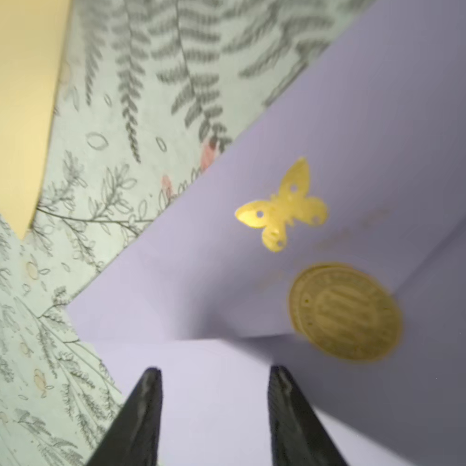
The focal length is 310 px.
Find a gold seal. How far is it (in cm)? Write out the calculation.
Location: (345, 311)
Edges: (325, 352), (365, 273)
Apparent size = sqrt((365 - 325)**2 + (352 - 273)**2) = 89 px
Actual size ~ 2.5 cm
Distance from the camera = focal length * actual size / apparent size = 310 * 2.5 / 89 = 8.7 cm
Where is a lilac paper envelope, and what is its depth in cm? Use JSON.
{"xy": [425, 101], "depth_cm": 6.5}
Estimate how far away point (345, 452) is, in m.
0.093
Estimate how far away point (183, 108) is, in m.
0.094
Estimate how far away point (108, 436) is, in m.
0.068
